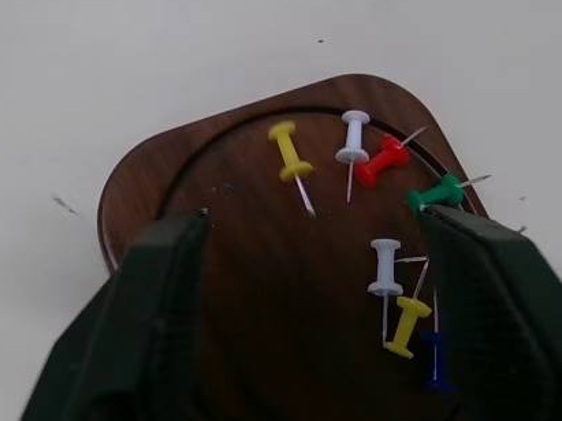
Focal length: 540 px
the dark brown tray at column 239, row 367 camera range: 119 mm.
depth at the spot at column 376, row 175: 140 mm.
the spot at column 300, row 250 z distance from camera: 130 mm.
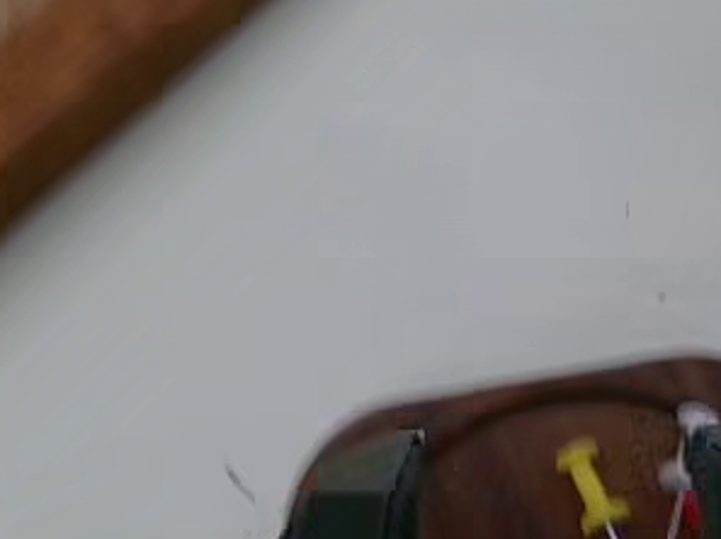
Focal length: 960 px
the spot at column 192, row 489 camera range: 145 mm.
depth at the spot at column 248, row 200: 169 mm.
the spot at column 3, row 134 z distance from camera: 156 mm.
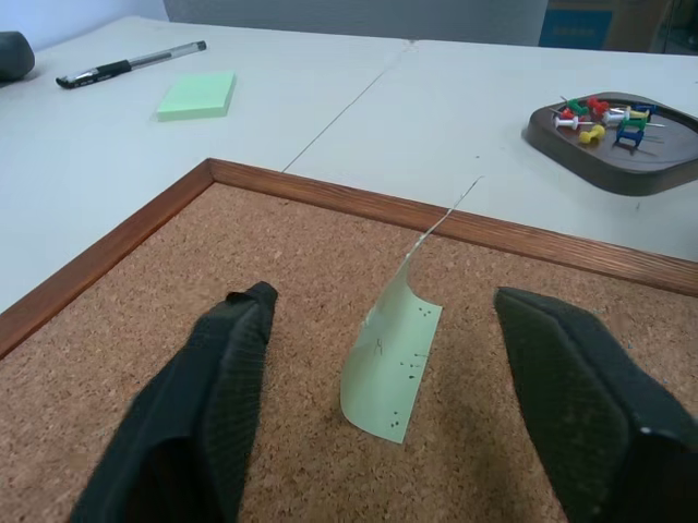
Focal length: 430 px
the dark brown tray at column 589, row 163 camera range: 229 mm.
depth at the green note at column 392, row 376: 132 mm.
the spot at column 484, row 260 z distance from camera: 171 mm.
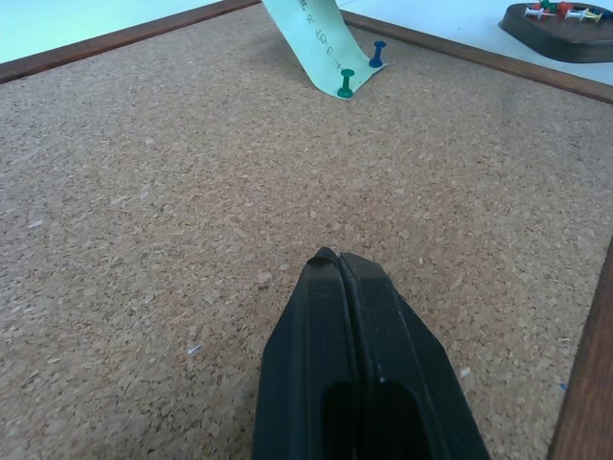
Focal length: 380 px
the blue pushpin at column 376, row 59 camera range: 209 mm.
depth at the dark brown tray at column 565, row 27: 276 mm.
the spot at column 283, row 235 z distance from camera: 121 mm.
